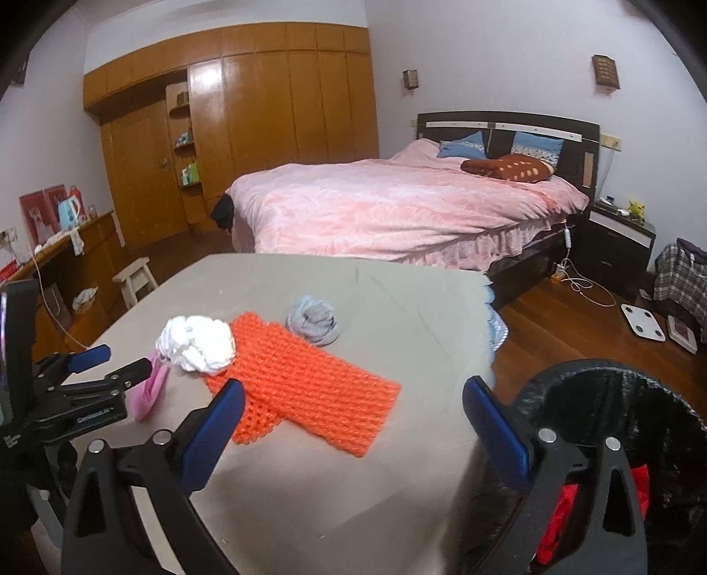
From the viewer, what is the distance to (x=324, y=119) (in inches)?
110.51

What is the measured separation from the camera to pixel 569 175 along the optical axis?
128.5 cm

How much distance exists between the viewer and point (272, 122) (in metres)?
2.53

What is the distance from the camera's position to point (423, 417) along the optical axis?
19.8 cm

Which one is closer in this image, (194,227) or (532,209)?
(532,209)

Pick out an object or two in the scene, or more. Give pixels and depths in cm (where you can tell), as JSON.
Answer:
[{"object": "pink sleeve", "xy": [150, 392], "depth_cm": 21.3}, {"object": "small stool", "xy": [135, 279], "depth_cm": 141.8}, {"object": "black-bagged trash bin", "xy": [619, 398]}, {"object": "orange net", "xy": [309, 381]}, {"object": "pink bed", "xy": [398, 208], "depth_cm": 72.8}, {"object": "wooden wardrobe", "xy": [248, 133], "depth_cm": 245.9}]

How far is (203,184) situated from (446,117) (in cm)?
268.4

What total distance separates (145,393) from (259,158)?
10.312ft

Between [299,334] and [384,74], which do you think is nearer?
[299,334]

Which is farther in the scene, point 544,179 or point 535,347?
point 544,179

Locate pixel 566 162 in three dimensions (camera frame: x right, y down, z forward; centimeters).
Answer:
(148.8, -96.6, 126.3)

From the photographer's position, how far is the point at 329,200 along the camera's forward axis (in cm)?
72.1

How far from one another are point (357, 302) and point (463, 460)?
0.23 meters

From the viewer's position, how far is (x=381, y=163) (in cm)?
187.9

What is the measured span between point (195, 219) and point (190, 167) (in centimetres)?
66.0

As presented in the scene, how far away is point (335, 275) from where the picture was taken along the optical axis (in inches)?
16.27

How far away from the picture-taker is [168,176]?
8.440 feet

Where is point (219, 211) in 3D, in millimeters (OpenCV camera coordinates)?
(-920, -617, 1633)
